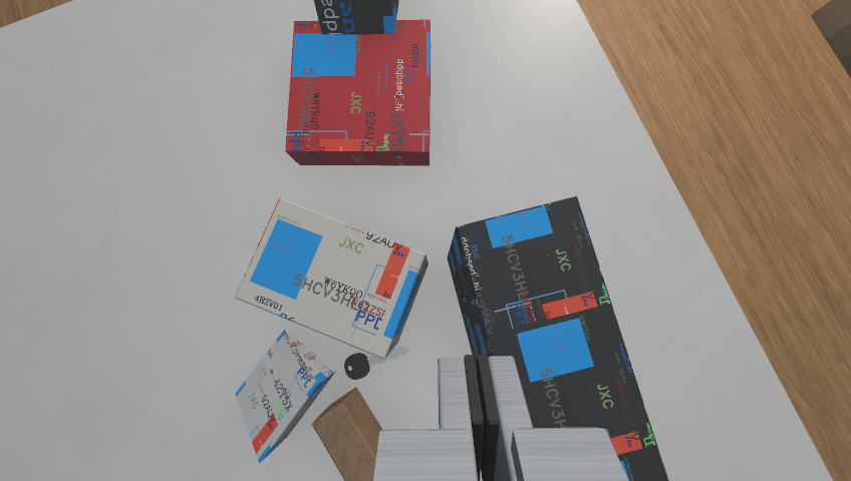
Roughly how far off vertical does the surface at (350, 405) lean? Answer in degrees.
1°
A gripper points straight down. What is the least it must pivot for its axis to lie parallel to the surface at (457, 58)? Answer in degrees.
90°
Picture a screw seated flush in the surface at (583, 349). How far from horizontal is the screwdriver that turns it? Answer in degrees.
90°
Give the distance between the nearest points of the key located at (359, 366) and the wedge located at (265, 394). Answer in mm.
7mm
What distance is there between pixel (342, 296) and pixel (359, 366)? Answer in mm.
90mm
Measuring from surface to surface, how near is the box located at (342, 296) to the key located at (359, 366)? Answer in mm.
3mm
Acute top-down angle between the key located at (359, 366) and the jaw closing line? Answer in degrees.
16°
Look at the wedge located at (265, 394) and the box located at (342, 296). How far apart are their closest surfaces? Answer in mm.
23mm
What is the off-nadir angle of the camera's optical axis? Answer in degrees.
8°
